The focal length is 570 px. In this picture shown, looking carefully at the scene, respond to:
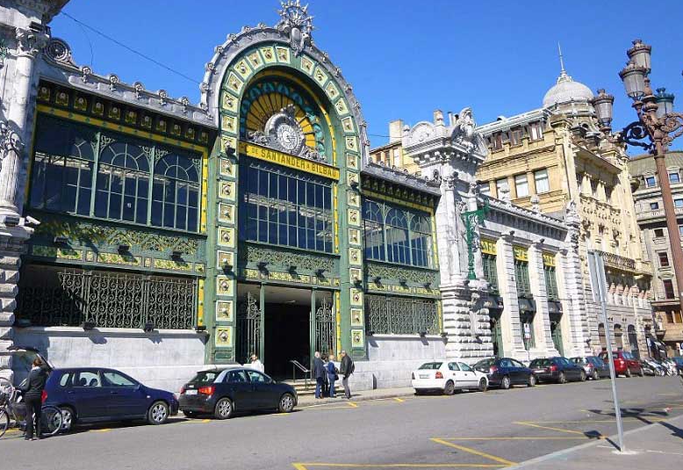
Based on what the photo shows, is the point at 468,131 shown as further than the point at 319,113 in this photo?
Yes

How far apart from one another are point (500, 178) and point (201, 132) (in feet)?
114

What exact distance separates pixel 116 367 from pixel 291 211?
32.4 feet

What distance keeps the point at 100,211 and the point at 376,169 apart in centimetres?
1416

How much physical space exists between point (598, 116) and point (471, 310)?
19.4 meters

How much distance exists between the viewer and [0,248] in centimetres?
1562

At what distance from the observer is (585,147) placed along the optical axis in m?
50.0

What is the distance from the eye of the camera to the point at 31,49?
1718 cm

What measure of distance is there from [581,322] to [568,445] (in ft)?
110

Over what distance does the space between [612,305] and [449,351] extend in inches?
1023

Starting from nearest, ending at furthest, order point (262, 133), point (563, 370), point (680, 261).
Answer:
point (680, 261), point (262, 133), point (563, 370)

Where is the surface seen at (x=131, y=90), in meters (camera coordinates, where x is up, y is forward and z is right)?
(5.09, 20.02, -7.38)

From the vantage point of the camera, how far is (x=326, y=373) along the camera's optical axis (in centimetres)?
2182

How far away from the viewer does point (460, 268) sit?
3109 cm

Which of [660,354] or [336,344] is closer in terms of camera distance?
[336,344]

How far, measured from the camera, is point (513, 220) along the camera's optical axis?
3789cm

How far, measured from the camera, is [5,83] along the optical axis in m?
16.7

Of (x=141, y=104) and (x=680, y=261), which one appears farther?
(x=141, y=104)

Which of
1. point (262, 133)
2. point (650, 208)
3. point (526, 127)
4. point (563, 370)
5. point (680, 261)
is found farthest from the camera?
point (650, 208)

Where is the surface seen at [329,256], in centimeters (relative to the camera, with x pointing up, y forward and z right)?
(-95, 2568, -53)

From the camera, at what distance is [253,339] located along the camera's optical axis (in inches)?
876

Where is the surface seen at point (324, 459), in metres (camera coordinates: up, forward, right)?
(-3.59, 9.12, -0.27)

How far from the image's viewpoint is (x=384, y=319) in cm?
2778
